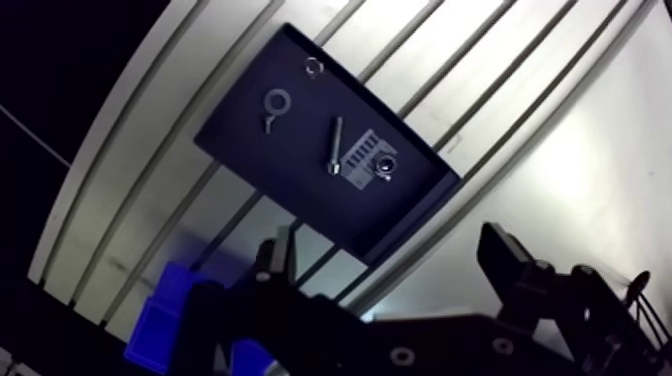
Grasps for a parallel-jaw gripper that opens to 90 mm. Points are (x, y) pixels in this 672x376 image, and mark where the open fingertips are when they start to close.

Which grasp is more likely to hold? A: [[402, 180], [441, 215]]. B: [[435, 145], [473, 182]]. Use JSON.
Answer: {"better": "A", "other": "finger_hits_object"}

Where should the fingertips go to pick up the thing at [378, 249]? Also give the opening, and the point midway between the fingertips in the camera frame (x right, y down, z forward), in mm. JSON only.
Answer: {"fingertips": [[375, 130], [409, 102]], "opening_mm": 40, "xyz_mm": [62, -66, 330]}

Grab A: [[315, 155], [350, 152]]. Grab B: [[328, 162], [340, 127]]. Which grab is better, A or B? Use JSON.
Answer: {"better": "A", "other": "too_narrow"}

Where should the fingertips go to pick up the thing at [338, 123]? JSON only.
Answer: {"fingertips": [[316, 141], [352, 145]]}

